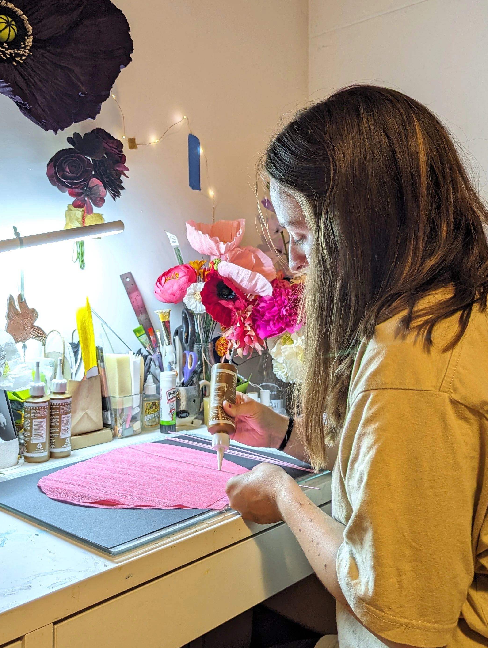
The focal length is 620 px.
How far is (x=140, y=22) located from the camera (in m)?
1.45

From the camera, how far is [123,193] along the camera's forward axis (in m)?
1.44

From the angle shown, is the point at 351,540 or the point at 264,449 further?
the point at 264,449

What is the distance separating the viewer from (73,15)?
3.96ft

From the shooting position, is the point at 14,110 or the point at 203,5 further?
the point at 203,5

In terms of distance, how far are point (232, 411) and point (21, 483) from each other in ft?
1.20

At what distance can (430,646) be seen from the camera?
61 centimetres

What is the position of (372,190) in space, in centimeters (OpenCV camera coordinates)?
(16, -16, 75)

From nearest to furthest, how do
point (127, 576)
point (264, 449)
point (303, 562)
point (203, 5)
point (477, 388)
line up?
point (477, 388) → point (127, 576) → point (303, 562) → point (264, 449) → point (203, 5)

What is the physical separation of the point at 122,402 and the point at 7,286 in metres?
0.34

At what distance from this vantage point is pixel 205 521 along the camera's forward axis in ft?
2.92

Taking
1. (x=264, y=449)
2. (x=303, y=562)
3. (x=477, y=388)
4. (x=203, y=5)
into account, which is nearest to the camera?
(x=477, y=388)

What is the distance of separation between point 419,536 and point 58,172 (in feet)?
3.25

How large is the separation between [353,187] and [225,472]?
57cm

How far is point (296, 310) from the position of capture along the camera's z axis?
1279 mm

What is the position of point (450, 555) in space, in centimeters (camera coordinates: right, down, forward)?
(19, 22, 60)

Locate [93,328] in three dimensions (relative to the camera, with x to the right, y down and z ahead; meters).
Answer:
(-0.33, 0.01, 1.35)

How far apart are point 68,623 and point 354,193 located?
59cm

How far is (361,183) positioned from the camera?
755 mm

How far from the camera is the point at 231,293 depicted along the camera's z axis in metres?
1.34

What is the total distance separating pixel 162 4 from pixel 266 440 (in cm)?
109

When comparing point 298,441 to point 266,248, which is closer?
point 298,441

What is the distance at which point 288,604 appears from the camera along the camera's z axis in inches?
49.8
